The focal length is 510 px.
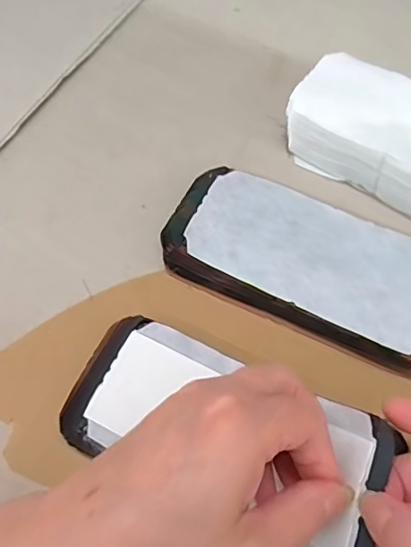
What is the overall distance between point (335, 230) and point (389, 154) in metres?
0.058

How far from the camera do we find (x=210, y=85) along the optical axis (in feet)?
1.266

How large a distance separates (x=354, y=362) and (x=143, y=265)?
0.456 feet

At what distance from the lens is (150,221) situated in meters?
0.337

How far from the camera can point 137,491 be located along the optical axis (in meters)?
0.173

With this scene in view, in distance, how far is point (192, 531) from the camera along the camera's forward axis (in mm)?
169

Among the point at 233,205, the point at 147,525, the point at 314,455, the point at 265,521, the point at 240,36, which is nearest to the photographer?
the point at 147,525

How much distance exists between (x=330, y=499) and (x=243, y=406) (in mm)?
62

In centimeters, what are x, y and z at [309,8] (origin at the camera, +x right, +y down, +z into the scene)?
(8.6, -22.2, 41.8)

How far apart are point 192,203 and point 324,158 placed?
0.322 ft

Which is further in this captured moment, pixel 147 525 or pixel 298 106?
pixel 298 106

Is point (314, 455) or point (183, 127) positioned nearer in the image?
point (314, 455)

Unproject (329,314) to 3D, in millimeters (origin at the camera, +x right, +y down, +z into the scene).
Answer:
(69, 22, 288)

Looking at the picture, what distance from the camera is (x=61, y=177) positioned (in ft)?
1.155

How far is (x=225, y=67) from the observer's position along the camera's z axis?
392mm

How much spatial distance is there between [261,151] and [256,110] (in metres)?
0.036

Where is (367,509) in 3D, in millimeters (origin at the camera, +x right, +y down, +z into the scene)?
(68, 98, 220)

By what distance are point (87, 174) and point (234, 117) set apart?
0.115m

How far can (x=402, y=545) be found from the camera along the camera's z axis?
19.6cm

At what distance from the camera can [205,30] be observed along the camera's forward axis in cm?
41.0

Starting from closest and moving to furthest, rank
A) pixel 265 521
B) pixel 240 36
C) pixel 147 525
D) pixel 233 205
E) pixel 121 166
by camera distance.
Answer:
1. pixel 147 525
2. pixel 265 521
3. pixel 233 205
4. pixel 121 166
5. pixel 240 36

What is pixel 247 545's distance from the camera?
0.179 metres

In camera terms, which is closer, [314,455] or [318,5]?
[314,455]
